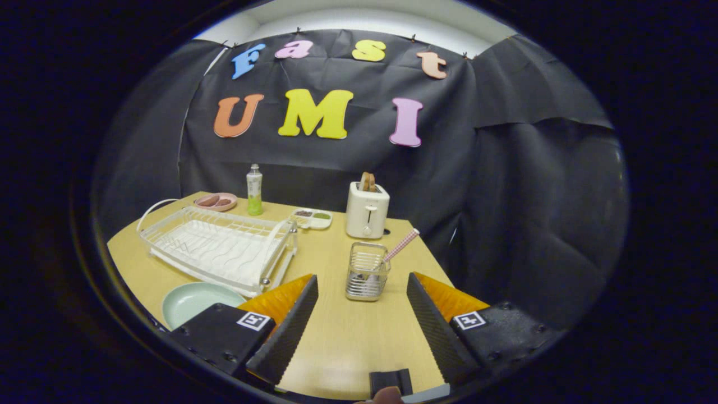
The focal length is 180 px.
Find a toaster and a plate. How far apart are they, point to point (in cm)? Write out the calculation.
Toaster: pixel (367, 203), depth ≈ 54.6 cm
Plate: pixel (225, 197), depth ≈ 68.3 cm
Offset in the image plane ≈ 68.1 cm
Depth offset = 68.3 - 54.6 = 13.7 cm
Distance = sqrt(offset in the image plane^2 + depth offset^2) = sqrt(68.1^2 + 13.7^2) = 69.5 cm
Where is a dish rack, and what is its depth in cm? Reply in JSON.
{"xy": [225, 247], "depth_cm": 35.1}
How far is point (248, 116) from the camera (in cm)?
67.7
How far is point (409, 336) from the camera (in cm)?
22.4
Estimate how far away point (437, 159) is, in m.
0.887
